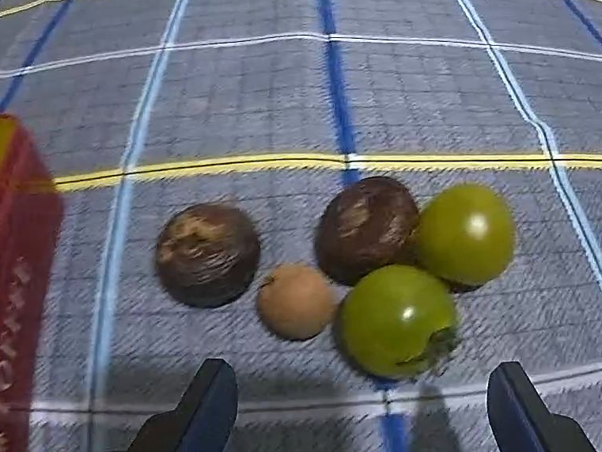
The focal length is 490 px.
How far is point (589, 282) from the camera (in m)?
0.191
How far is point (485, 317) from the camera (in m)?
0.178
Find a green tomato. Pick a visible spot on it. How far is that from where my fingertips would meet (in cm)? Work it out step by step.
Where the fingertips would meet: pixel (358, 367), depth ≈ 13.1 cm
Green tomato: pixel (395, 317), depth ≈ 14.2 cm
Ahead = object depth - fingertip depth = 14.2 - 13.1 = 1.1 cm
Right of the fingertips ≈ 1.1 cm
Down from the fingertips ≈ -1.2 cm
Distance = √(ahead² + right² + down²) = √(1.1² + 1.1² + (-1.2)²) = 2.0 cm
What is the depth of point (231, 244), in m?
0.161
